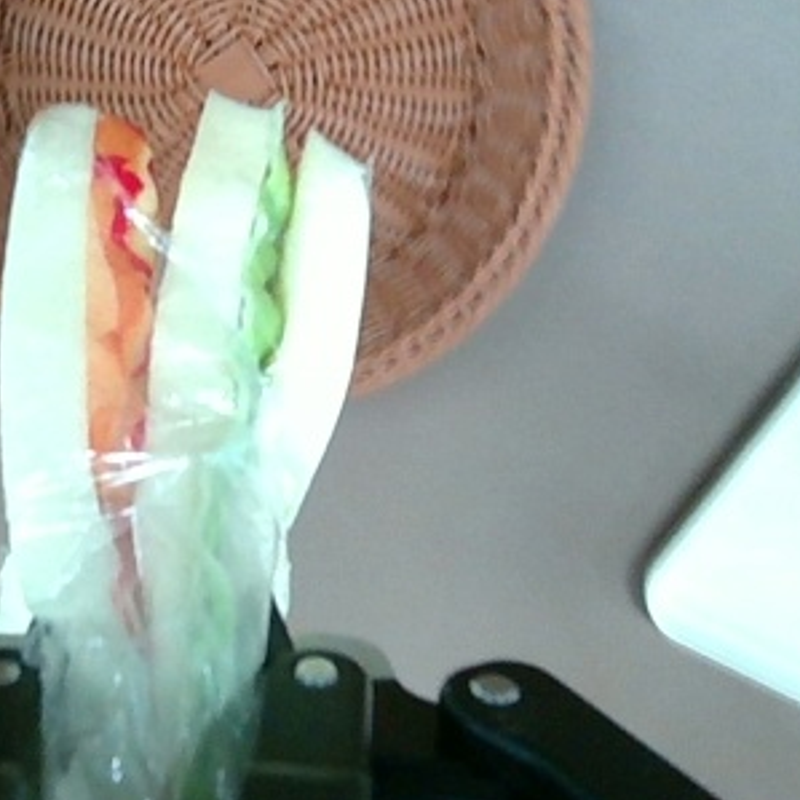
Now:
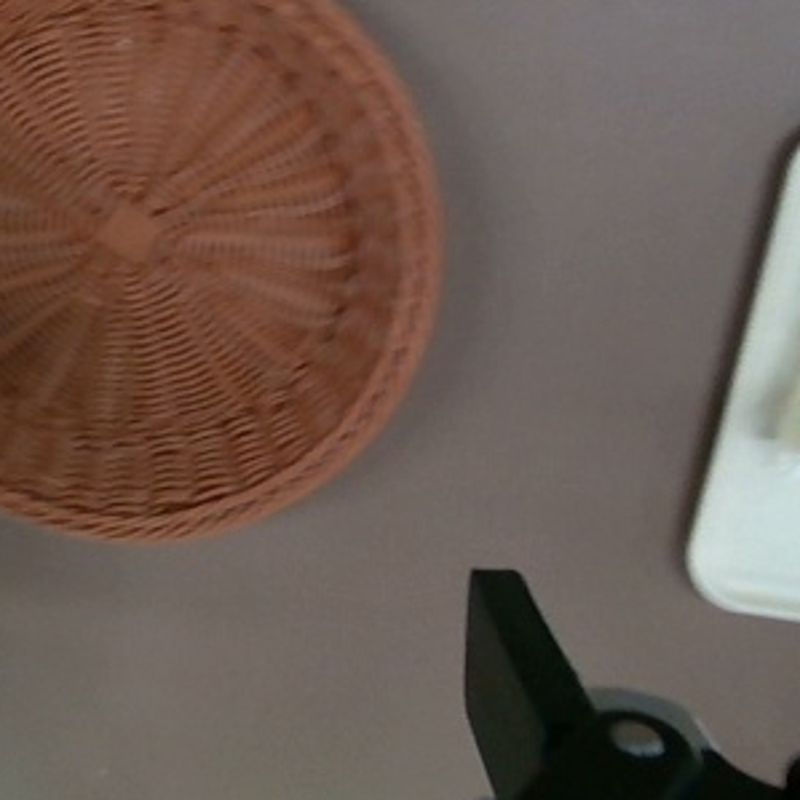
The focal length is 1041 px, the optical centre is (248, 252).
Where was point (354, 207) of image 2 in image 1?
[475, 133]
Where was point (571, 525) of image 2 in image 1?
[549, 512]
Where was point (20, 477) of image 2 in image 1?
hidden
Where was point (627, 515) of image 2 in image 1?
[605, 519]
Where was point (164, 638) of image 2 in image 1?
hidden
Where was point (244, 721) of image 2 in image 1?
hidden
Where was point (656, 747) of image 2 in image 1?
on the gripper
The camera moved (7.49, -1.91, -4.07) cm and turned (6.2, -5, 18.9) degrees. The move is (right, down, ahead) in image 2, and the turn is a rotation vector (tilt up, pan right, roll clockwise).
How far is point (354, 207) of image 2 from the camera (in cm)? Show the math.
In image 1: (475, 133)
Lens distortion: small
Without the rotation = (475, 133) rotated by (-6.2, 5, -18.9) degrees = (534, 160)
Parallax in x = 534 - 354 = 180 px
Pixels from centre = 534 - 248 = 286 px
Depth = (focal length · move right - pixels from centre · move ahead) / parallax = (1041 · 7.49 - 286 · (-4.07)) / 180 = (7797.09 - (-1164.02)) / 180 = 8961.11 / 180 = 49.8 cm
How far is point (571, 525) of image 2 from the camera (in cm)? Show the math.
In image 1: (549, 512)
Lens distortion: small
Without the rotation = (549, 512) rotated by (-6.2, 5, -18.9) degrees = (751, 509)
Parallax in x = 751 - 571 = 180 px
Pixels from centre = 751 - 248 = 503 px
Depth = (focal length · move right - pixels from centre · move ahead) / parallax = (1041 · 7.49 - 503 · (-4.07)) / 180 = (7797.09 - (-2047.21)) / 180 = 9844.3 / 180 = 54.7 cm
